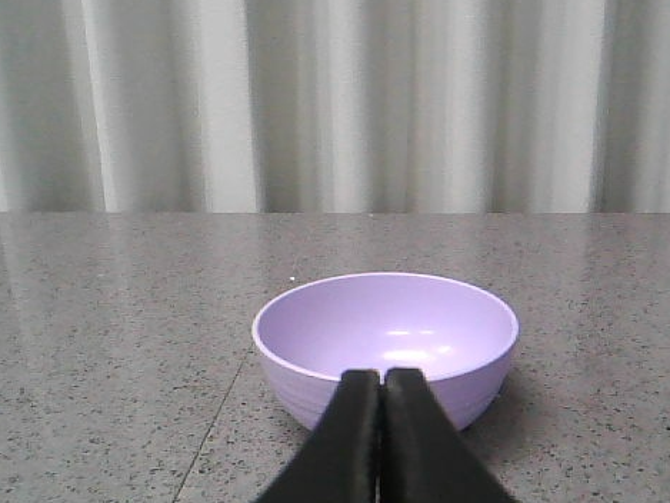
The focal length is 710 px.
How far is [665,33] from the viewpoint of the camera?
2.354 feet

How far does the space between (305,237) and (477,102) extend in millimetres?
231

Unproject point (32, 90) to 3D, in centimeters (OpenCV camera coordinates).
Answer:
(-32.9, -17.6, 80.5)

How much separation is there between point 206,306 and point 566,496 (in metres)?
0.31

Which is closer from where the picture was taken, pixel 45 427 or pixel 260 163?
pixel 45 427

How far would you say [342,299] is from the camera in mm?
415

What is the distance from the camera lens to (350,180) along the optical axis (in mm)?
773

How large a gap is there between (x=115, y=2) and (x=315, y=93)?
221mm

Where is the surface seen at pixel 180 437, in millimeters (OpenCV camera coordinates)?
(-79, 96, 375)

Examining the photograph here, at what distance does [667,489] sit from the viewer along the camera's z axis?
31.6cm

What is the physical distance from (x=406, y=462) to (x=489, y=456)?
0.28 m

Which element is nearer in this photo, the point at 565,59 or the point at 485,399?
the point at 485,399

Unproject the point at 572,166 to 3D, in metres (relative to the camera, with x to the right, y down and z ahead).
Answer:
(0.255, -0.091, 0.751)

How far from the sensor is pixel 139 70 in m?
0.78

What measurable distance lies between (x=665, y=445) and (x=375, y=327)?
16.4cm

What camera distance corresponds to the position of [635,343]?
1.487ft

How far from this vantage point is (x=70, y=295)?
57.5cm

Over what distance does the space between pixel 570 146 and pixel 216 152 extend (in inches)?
15.09

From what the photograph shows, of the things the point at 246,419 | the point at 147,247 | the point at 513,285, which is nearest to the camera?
the point at 246,419

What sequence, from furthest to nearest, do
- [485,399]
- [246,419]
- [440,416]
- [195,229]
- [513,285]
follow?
[195,229] > [513,285] > [246,419] > [485,399] > [440,416]

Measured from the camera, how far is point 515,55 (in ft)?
2.44

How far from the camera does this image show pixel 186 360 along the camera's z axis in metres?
0.46
